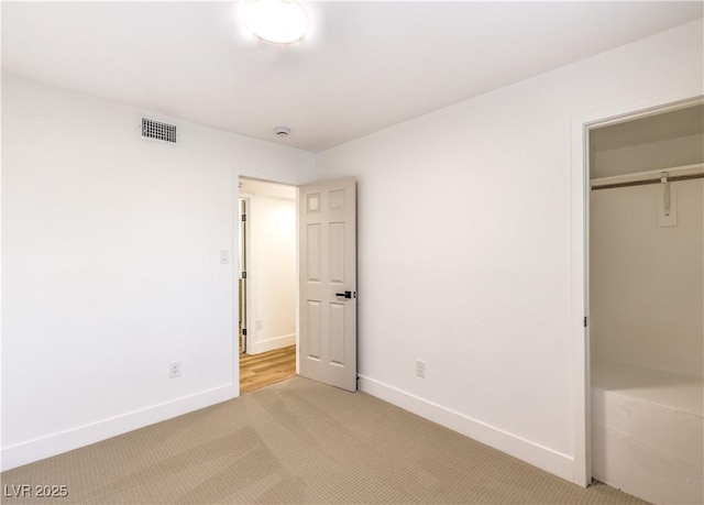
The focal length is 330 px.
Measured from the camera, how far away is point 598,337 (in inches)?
106

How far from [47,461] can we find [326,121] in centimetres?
301

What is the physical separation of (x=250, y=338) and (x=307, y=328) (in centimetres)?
126

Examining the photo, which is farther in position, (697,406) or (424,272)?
(424,272)

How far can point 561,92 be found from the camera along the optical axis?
1963mm

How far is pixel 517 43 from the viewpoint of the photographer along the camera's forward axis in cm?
173

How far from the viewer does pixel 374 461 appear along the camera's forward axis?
2.08m

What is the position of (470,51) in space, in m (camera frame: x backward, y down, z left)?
(-1.80, -1.09, -0.64)

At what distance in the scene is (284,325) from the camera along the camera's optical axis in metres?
4.72

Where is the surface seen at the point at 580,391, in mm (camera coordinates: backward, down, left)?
(-1881, 786, -1295)

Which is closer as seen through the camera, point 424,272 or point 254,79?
point 254,79

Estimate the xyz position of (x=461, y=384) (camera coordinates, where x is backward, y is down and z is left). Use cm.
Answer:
(-244, 97, -81)

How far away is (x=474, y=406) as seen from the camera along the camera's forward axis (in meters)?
2.37

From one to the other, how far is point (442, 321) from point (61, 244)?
106 inches

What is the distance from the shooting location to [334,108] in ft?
8.25

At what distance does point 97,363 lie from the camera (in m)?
2.32

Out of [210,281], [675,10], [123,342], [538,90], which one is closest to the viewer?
[675,10]

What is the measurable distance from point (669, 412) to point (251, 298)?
13.2ft

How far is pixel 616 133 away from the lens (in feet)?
8.11

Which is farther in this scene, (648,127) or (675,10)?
(648,127)

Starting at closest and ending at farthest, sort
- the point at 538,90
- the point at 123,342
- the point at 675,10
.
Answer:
the point at 675,10
the point at 538,90
the point at 123,342

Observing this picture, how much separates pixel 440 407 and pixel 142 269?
2507mm

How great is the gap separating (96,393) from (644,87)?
12.5 feet
